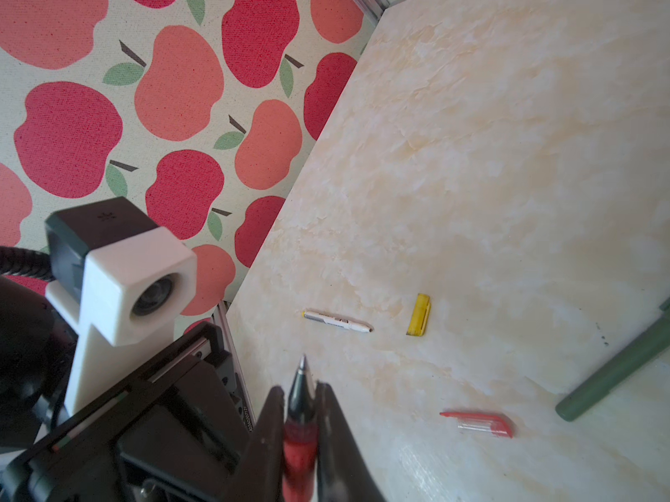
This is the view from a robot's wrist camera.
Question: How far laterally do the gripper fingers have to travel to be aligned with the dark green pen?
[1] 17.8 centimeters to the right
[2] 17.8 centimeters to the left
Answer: [1] 17.8 centimeters to the right

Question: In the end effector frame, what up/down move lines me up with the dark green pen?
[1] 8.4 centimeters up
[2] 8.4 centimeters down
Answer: [2] 8.4 centimeters down

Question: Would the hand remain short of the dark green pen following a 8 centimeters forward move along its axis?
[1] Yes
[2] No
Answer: [2] No

